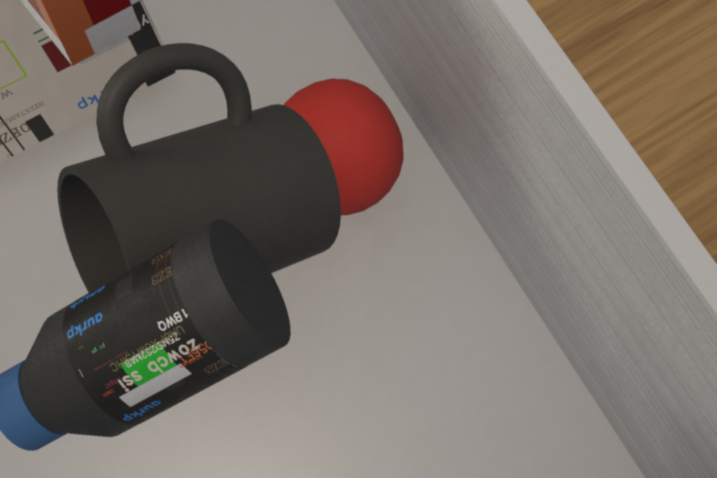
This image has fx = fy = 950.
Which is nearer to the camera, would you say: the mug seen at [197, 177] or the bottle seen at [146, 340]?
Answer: the bottle
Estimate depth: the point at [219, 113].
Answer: 48.4 centimetres
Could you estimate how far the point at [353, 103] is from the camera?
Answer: 41.8 centimetres
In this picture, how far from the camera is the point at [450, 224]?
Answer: 46.6 centimetres
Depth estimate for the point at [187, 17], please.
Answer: 50.1 centimetres
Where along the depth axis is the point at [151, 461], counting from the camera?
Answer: 43.4 centimetres
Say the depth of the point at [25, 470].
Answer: 43.3 centimetres
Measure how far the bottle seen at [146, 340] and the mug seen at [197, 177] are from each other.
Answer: 7.9 centimetres
